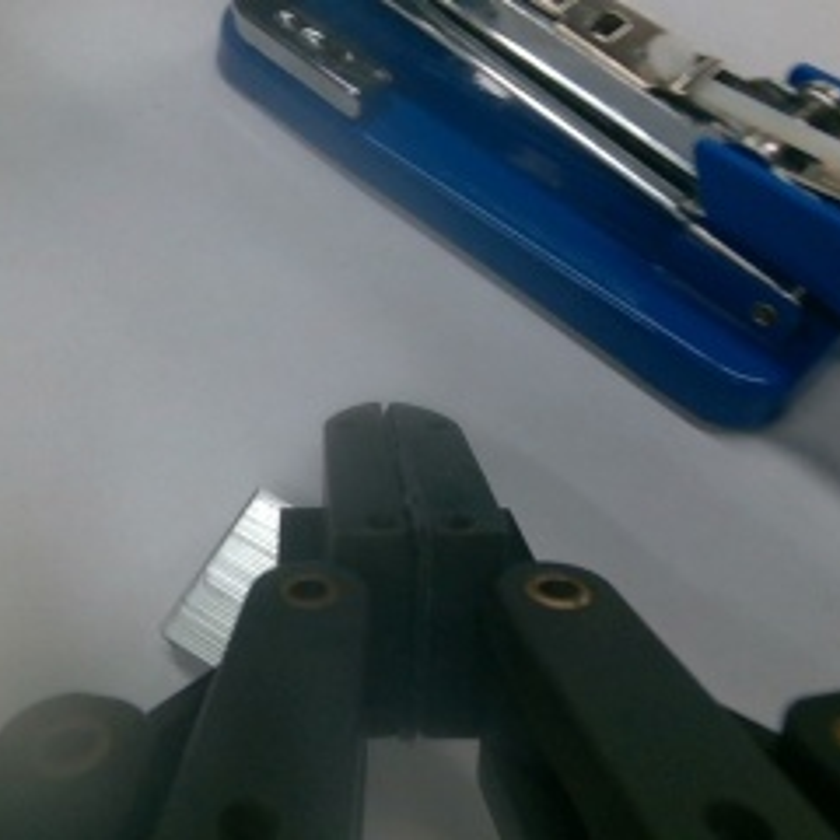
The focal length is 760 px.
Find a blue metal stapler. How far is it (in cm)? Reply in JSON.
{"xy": [722, 218], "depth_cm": 10.7}
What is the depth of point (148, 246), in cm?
14.1
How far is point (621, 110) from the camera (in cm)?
11.4
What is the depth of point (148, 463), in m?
0.12
